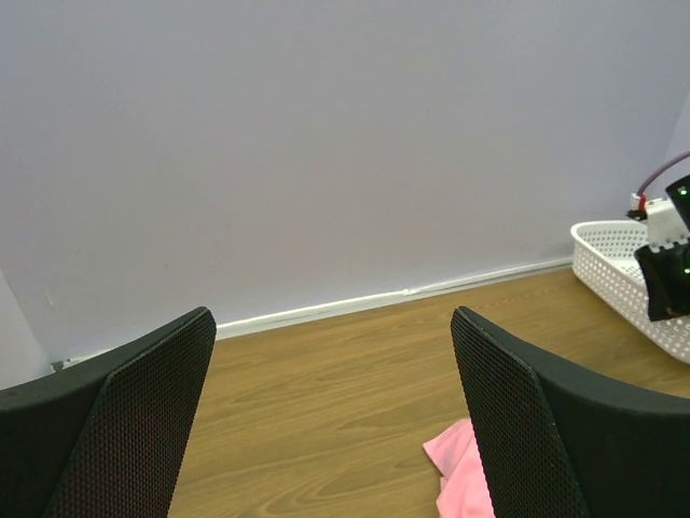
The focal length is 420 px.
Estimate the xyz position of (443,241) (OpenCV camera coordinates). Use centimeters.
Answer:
(17.8, -4.5, 78.9)

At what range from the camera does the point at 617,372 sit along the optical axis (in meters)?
0.61

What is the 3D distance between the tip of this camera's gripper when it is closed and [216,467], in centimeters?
43.9

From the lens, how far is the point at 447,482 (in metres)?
0.43

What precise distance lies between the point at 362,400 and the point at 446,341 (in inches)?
7.21

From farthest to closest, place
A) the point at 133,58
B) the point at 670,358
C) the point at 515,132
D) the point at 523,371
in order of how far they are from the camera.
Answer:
the point at 515,132
the point at 670,358
the point at 133,58
the point at 523,371

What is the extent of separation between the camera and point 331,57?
58.7 cm

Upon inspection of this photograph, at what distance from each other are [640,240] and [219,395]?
2.767ft

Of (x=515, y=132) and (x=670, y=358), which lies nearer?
(x=670, y=358)

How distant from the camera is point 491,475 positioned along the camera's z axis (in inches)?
4.41

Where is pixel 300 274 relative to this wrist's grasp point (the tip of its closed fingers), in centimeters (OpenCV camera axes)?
(-7.8, 0.0, 58.7)

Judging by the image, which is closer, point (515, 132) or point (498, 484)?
point (498, 484)

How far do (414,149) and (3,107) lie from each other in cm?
55.7

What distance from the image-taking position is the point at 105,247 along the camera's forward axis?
0.62m

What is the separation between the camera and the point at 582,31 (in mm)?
674

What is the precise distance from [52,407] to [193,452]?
1.672 ft

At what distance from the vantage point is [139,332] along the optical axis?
70.1cm

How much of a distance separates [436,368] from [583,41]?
0.58m

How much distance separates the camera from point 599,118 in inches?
29.93

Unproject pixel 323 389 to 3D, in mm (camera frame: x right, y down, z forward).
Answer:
(-34, 176, 598)

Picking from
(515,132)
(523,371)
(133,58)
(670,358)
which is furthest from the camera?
(515,132)

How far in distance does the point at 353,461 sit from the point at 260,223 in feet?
1.23

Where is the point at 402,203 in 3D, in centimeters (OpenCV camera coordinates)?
(9.4, -10.6, 72.8)

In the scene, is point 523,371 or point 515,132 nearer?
point 523,371

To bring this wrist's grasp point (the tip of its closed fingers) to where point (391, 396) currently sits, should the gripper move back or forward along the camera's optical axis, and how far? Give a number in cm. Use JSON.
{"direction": "forward", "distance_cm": 43.3}

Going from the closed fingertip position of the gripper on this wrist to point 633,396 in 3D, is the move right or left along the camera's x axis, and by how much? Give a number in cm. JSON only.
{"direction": "right", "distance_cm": 5.5}

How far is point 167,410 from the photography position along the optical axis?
0.11m
